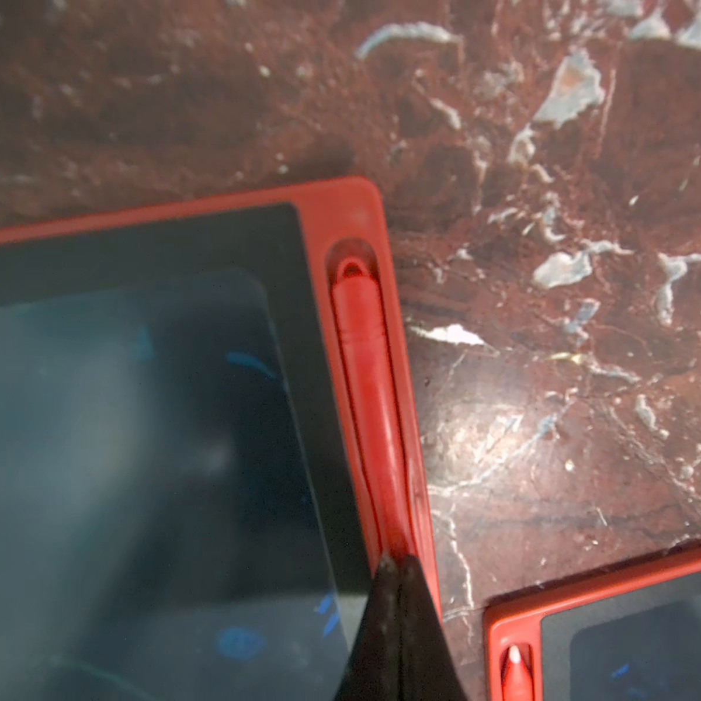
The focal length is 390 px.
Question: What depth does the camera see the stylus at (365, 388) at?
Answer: 3.2 in.

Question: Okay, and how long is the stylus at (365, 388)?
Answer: 2.6 in.

